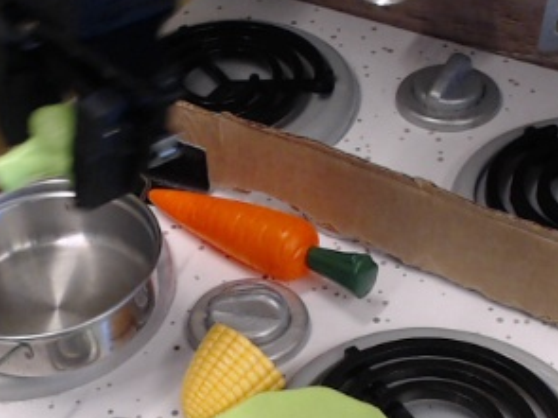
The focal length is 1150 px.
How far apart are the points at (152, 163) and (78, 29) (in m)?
0.05
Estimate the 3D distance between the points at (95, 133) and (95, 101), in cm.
1.0
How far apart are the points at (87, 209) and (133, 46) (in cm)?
6.3
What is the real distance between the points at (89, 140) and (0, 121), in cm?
6.1
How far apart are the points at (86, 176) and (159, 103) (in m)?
0.05
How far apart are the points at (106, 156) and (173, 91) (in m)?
0.04
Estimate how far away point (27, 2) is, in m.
0.38
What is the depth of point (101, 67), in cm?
36.9
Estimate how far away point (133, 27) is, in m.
0.38
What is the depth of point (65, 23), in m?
0.37
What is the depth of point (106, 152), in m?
0.39
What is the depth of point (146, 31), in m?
0.38
